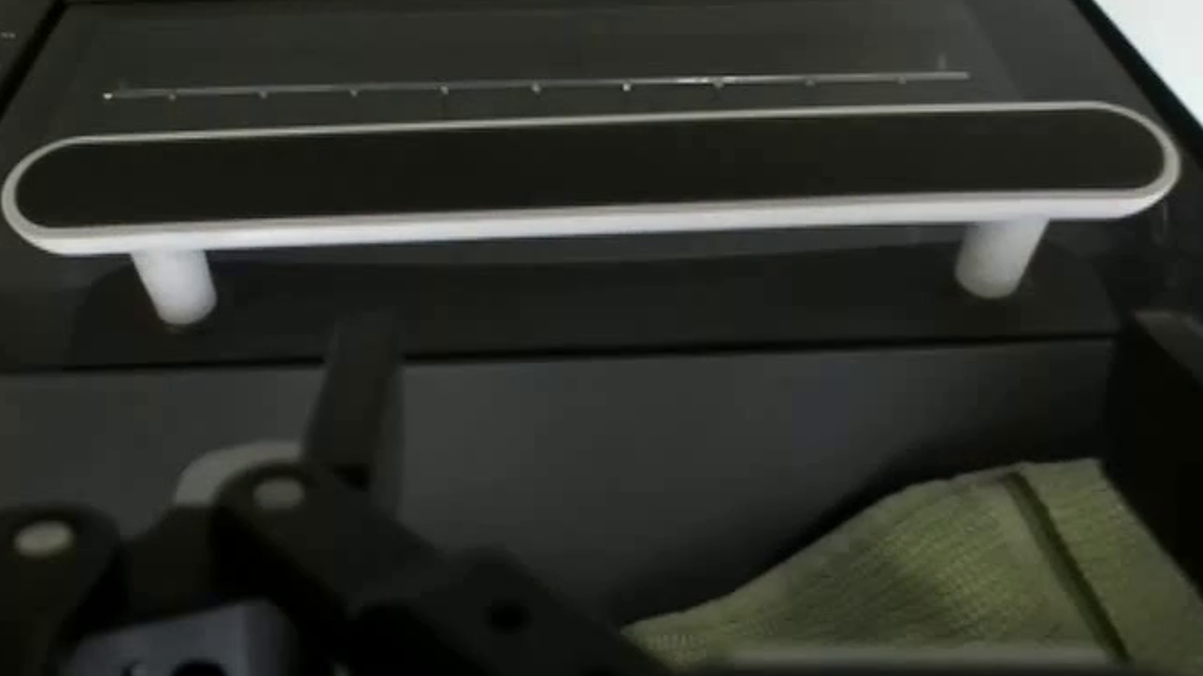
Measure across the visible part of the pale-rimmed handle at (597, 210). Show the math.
Actual size: about 19.8 cm
Opposite edges: (14, 230), (1171, 192)
Size in the image = sqrt((1171 - 14)^2 + (230 - 192)^2) = 1158 px
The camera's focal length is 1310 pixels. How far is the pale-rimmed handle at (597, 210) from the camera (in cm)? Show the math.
Depth = focal length * actual size / size in the image = 1310 * 19.8 / 1158 = 22.4 cm
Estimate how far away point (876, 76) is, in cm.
32.5
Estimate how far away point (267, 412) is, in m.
0.251
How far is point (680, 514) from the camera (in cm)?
26.3
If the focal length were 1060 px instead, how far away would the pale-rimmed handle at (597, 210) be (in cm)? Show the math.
Depth = focal length * actual size / size in the image = 1060 * 19.8 / 1158 = 18.1 cm
